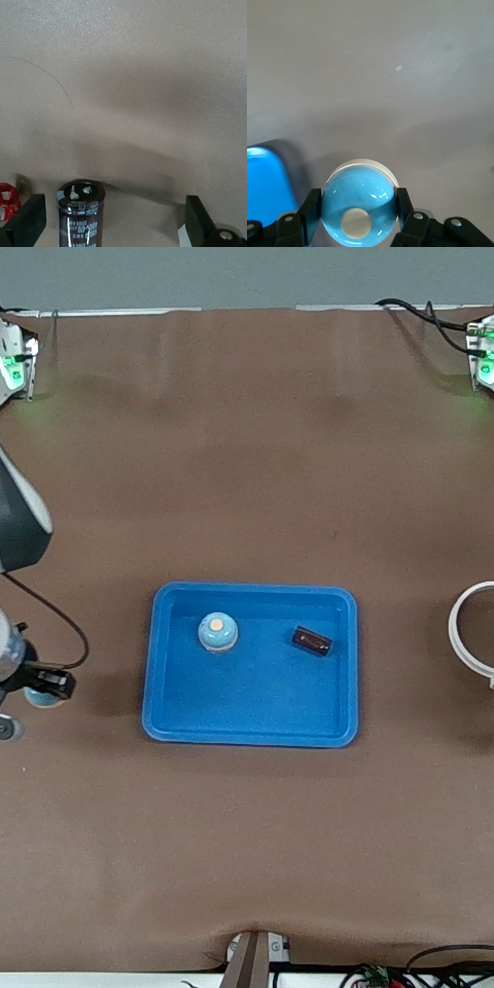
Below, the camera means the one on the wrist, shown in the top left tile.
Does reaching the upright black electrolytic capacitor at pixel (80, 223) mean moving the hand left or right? left
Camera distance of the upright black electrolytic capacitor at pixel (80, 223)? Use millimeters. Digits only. 140
